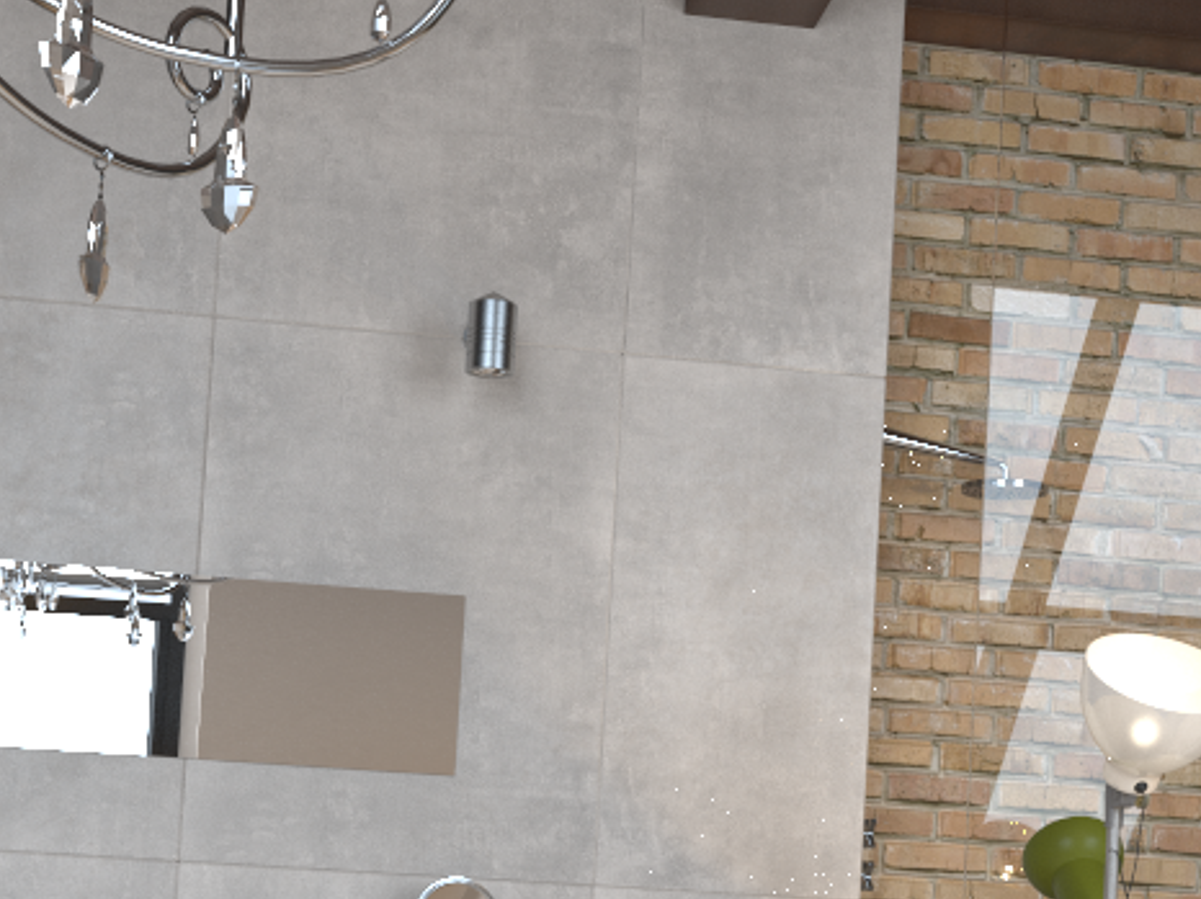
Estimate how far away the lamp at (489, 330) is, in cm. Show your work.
Edges: (494, 292), (487, 377)
True size ≈ 17.6 cm
Apparent size = √((494 − 487)² + (377 − 292)²) = 85 px
Focal length ≈ 2290 px
Distance from the camera = focal length × true size / apparent size = 2290 × 17.6 / 85 = 474.2 cm
